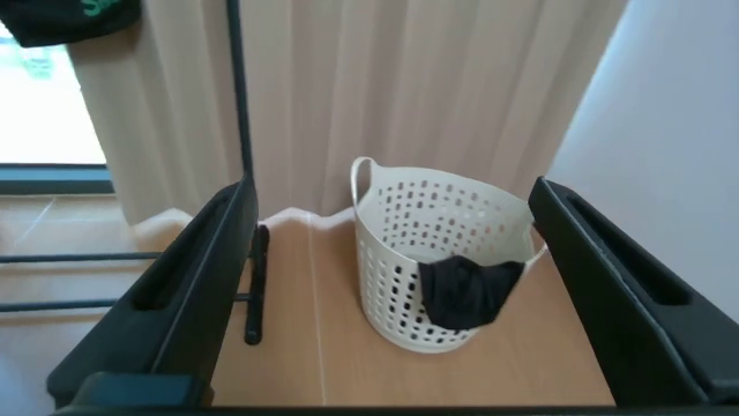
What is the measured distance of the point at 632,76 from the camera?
3.275 feet

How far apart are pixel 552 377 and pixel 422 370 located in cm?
32.6

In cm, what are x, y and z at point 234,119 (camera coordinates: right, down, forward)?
(-37.2, -24.6, 104.8)

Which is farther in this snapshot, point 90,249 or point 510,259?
point 90,249

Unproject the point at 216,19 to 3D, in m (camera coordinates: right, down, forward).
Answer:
(-0.371, -0.462, 0.912)

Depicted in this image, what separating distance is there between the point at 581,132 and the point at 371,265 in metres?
0.825

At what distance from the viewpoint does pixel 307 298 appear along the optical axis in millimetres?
1021

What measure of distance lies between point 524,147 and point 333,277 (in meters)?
0.779

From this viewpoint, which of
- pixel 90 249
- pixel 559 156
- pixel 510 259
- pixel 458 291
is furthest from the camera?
pixel 559 156

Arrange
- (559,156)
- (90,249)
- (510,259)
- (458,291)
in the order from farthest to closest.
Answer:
1. (559,156)
2. (90,249)
3. (510,259)
4. (458,291)

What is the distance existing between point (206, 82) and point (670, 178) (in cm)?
120.2

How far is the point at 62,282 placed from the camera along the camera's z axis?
96.4 cm

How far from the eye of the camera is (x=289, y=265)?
1113 millimetres

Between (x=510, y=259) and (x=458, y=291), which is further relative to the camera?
(x=510, y=259)

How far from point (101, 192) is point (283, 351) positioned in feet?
2.914

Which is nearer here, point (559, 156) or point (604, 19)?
point (604, 19)

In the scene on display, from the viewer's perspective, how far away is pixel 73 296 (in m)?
0.936

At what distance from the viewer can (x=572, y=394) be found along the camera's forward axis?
878 millimetres

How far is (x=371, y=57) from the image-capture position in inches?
39.65

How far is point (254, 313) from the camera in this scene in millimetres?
930

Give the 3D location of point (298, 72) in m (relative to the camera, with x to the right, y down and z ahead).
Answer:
(-0.189, -0.369, 1.022)

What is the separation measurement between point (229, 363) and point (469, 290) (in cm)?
55.7

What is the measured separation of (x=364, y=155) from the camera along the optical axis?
118.3 centimetres
